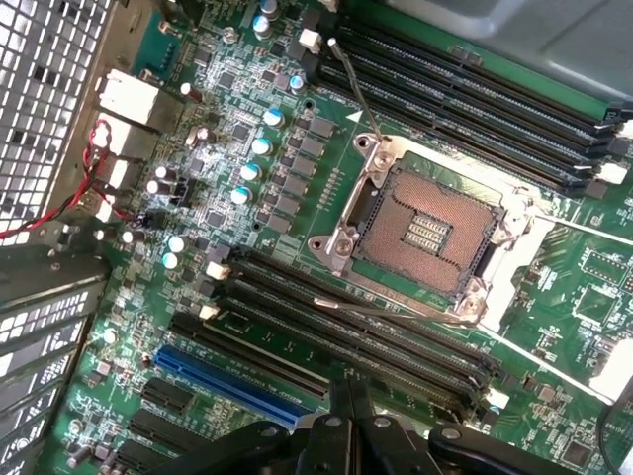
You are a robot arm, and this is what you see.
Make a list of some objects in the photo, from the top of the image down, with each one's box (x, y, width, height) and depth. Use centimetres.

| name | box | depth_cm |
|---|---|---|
| green motherboard | [39, 0, 594, 475] | 20.1 |
| silver cylindrical capacitor | [253, 15, 19, 25] | 18.4 |
| black PCIe slot | [346, 17, 250, 118] | 18.2 |
| black PCIe slot | [340, 42, 261, 113] | 18.6 |
| black PCIe slot | [321, 61, 270, 118] | 18.5 |
| black PCIe slot | [319, 70, 269, 123] | 18.4 |
| silver cylindrical capacitor | [154, 166, 24, 16] | 19.1 |
| silver cylindrical capacitor | [146, 180, 26, 15] | 19.2 |
| silver cylindrical capacitor | [122, 230, 24, 14] | 19.8 |
| black PCIe slot | [231, 247, 267, 127] | 19.7 |
| black PCIe slot | [232, 263, 257, 127] | 19.6 |
| black PCIe slot | [228, 282, 251, 124] | 20.2 |
| black PCIe slot | [221, 298, 248, 122] | 20.4 |
| black PCIe slot | [169, 313, 159, 86] | 20.0 |
| blue PCIe slot | [154, 345, 156, 83] | 20.2 |
| black RAM slot | [141, 377, 53, 37] | 20.5 |
| black RAM slot | [128, 409, 81, 44] | 20.8 |
| black PCIe slot | [115, 439, 55, 35] | 21.0 |
| silver cylindrical capacitor | [66, 445, 28, 24] | 21.6 |

